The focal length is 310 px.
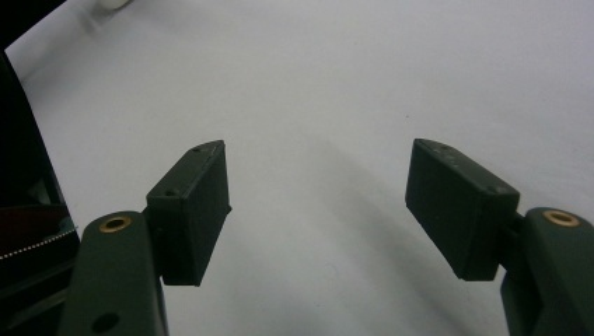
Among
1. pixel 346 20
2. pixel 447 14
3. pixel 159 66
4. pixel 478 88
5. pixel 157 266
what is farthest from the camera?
pixel 159 66

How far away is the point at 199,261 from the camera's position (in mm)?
78

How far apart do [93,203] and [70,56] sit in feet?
0.77

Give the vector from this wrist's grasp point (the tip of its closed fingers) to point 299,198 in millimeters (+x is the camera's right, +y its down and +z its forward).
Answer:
(-7, 9, 48)

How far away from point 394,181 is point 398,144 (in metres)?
0.02

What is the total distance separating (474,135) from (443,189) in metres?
0.08

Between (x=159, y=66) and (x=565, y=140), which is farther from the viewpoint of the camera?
(x=159, y=66)

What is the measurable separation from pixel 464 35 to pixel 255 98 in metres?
0.13

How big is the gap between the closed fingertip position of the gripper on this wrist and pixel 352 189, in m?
0.04

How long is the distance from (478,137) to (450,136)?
0.01 metres

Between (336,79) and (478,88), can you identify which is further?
(336,79)

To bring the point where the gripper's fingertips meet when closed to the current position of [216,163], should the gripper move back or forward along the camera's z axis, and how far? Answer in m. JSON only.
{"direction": "back", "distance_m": 0.019}

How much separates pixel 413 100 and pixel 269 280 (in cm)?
12.1

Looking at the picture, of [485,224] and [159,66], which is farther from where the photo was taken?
[159,66]

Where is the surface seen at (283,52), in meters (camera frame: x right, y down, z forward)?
(-0.009, -0.085, 0.225)

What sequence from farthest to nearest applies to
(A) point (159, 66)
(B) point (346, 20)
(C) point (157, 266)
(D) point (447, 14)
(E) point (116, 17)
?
(E) point (116, 17)
(A) point (159, 66)
(B) point (346, 20)
(D) point (447, 14)
(C) point (157, 266)

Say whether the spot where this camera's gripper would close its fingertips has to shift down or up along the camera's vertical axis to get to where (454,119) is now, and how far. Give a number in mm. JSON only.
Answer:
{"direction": "up", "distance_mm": 31}

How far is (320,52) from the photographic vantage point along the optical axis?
21.1 cm

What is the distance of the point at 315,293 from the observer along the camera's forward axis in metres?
0.13

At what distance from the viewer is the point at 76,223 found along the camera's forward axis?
8.31 inches

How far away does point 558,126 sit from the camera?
0.439 feet

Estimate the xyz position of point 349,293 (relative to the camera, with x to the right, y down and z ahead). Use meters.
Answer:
(0.022, 0.053, 0.128)

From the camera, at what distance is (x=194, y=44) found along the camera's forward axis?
27.3 cm

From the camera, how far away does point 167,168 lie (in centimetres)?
20.4

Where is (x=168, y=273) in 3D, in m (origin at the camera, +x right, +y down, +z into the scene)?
(-0.032, 0.027, 0.077)

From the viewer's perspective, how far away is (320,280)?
13.5 centimetres

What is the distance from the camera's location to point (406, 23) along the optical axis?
197 mm
